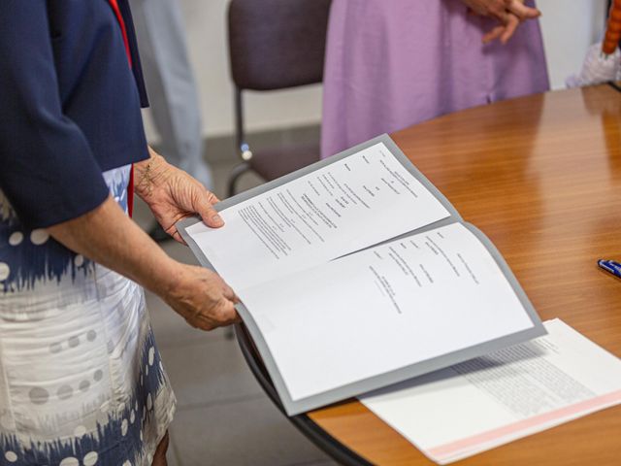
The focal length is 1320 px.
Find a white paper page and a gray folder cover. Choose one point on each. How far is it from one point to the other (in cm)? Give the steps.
White paper page: at (385, 311), depth ≈ 148.1 cm
Gray folder cover: at (404, 370), depth ≈ 143.2 cm
Difference across the image ≈ 6.4 cm
Depth difference = 148.1 − 143.2 = 4.9 cm
Distance = √(difference across the image² + depth difference²) = √(6.4² + 4.9²) = 8.1 cm
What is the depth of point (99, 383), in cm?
160.4
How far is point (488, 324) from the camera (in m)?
1.46
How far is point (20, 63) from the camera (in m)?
1.40
